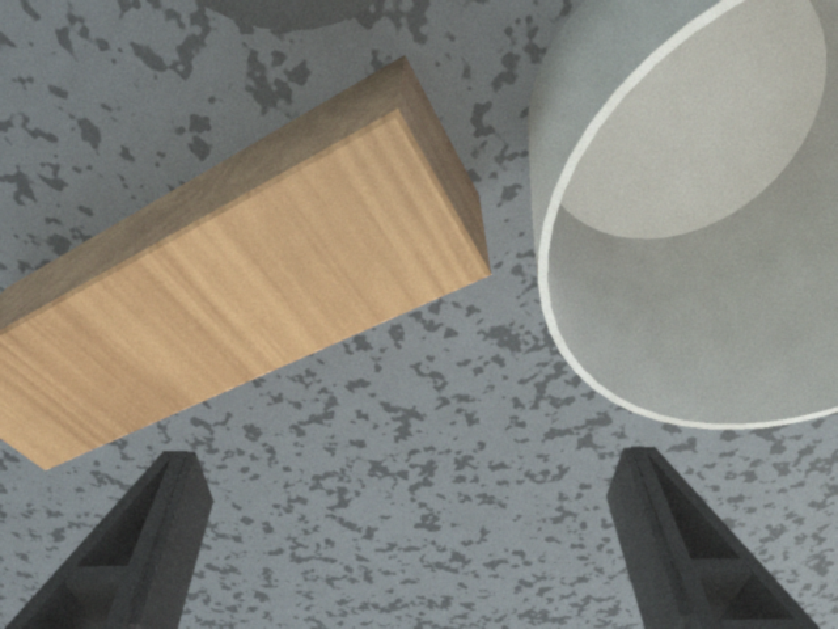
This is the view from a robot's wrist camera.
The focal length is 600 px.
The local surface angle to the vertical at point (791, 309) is 6°.
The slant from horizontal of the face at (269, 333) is 0°.
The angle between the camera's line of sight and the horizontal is 53°.
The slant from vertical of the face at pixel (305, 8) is 90°.
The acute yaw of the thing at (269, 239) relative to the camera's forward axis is 60°.
